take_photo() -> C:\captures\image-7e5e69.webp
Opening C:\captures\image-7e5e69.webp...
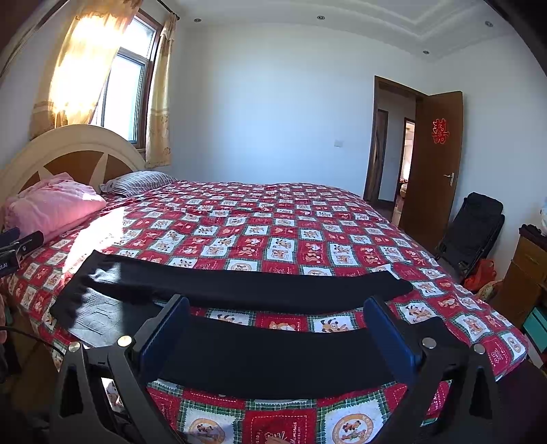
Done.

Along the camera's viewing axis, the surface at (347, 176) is 244 cm out.
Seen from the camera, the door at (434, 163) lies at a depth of 196 cm.
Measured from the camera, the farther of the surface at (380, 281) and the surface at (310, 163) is the surface at (310, 163).
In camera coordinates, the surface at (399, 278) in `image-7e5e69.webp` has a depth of 49 cm.
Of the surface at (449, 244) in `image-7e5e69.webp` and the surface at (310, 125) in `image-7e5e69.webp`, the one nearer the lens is the surface at (449, 244) in `image-7e5e69.webp`.
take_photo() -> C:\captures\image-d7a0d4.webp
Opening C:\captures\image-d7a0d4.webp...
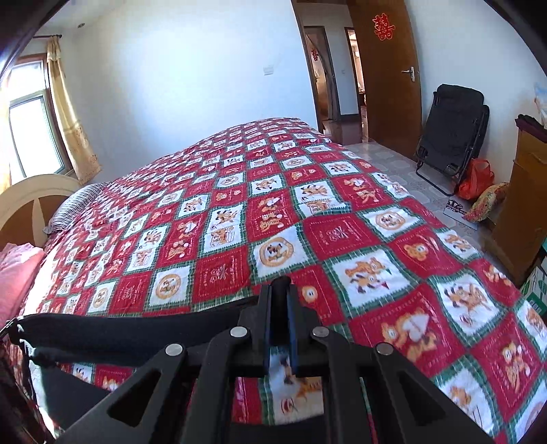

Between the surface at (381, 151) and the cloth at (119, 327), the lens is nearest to the cloth at (119, 327).
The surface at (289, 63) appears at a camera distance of 165 cm.
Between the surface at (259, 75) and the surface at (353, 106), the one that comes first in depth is the surface at (259, 75).
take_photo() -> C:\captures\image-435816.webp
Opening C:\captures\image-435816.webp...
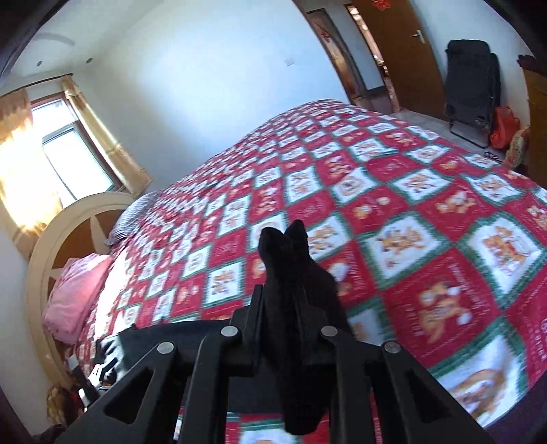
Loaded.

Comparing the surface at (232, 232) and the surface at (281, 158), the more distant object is the surface at (281, 158).
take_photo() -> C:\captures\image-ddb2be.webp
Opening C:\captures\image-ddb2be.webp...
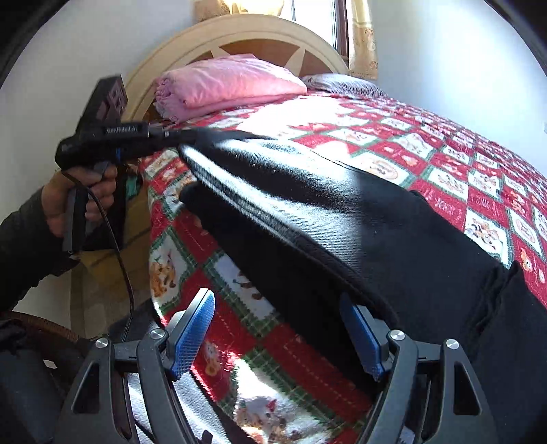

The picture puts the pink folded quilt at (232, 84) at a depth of 56 cm.
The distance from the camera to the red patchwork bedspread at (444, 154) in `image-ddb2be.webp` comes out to 33 cm.
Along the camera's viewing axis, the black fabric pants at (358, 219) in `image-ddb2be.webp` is 16 cm out.
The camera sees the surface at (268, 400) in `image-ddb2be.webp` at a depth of 10 cm.
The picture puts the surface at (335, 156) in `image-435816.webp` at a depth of 51 cm.
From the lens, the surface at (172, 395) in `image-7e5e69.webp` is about 21 cm away.
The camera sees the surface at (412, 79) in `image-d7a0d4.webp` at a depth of 124 cm.
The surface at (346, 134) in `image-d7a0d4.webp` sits 326 cm from the camera.
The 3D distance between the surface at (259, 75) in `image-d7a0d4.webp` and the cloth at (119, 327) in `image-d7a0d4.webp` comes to 232 cm.
